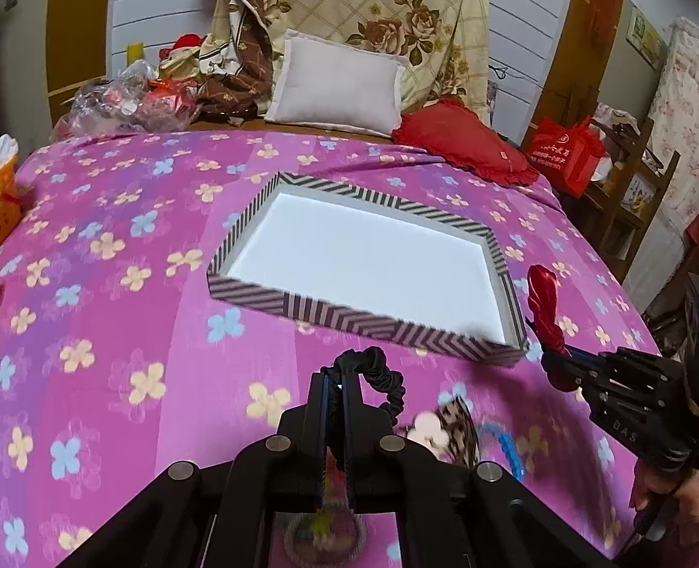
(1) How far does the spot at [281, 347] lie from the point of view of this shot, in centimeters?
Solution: about 26.8cm
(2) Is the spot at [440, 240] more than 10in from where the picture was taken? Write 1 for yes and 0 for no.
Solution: 1
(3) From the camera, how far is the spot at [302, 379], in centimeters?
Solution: about 25.1cm
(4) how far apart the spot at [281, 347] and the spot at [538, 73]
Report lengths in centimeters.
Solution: about 145.9cm
